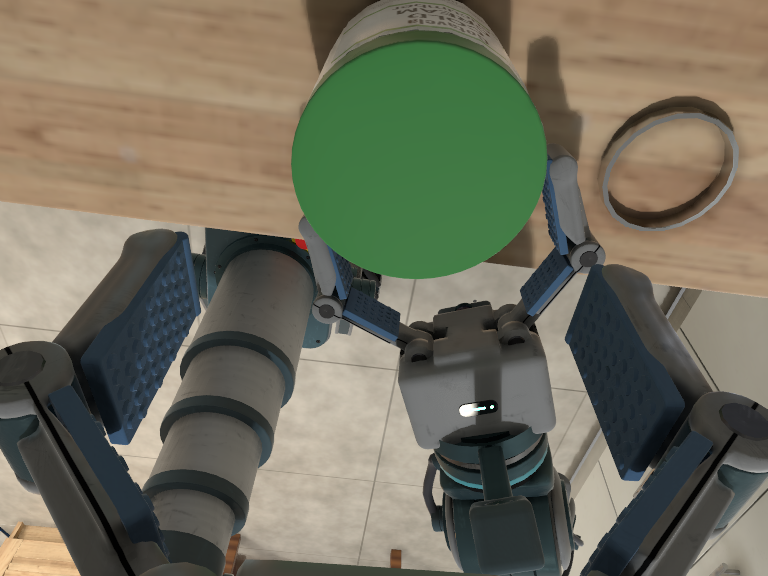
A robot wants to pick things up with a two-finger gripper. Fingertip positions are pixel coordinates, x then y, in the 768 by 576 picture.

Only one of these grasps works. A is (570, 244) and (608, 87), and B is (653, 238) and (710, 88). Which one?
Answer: B

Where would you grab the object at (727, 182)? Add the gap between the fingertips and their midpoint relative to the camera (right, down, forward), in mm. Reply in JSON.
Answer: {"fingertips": [[591, 224], [746, 105]], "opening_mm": 88, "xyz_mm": [143, -61, 276]}

